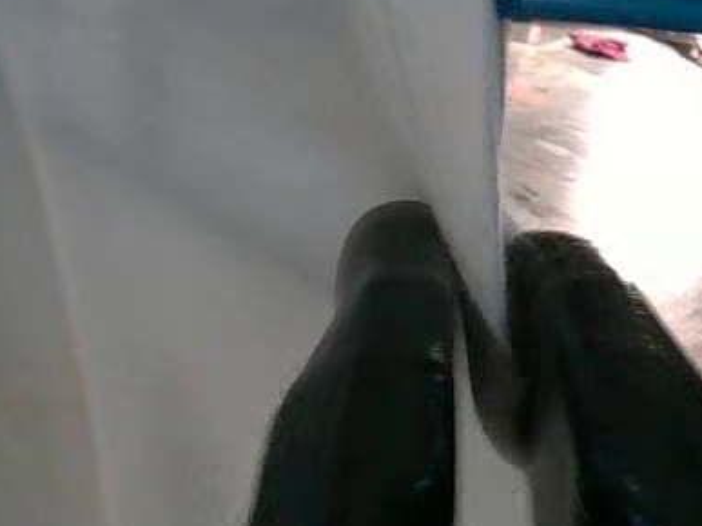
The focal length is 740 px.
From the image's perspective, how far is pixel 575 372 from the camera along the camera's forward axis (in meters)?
0.065

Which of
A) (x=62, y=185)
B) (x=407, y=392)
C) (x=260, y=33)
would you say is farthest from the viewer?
(x=62, y=185)

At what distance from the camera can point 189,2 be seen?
100 mm

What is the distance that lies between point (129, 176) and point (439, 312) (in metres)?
0.072

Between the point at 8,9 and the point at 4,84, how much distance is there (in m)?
0.013

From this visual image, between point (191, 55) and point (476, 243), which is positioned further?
point (191, 55)

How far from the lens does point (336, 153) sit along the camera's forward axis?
0.313ft

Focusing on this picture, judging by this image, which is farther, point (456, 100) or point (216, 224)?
point (216, 224)

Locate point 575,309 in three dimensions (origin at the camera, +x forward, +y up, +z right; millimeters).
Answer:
(69, -4, 21)

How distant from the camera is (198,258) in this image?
121 mm

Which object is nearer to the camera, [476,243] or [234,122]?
[476,243]

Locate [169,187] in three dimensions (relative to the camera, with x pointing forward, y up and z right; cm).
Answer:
(11.8, 1.2, -2.8)

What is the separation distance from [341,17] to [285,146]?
2.3 cm

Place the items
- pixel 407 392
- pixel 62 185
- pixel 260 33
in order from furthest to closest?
pixel 62 185, pixel 260 33, pixel 407 392

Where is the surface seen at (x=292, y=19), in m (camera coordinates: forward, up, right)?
(0.090, 0.030, -0.007)

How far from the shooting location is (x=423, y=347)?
0.210 feet

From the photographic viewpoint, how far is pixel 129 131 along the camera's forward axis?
0.118 m

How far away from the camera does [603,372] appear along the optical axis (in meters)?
0.063

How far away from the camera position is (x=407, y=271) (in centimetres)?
7.0

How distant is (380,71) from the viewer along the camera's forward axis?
81mm

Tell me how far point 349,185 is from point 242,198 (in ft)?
0.069

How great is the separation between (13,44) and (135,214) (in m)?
0.034
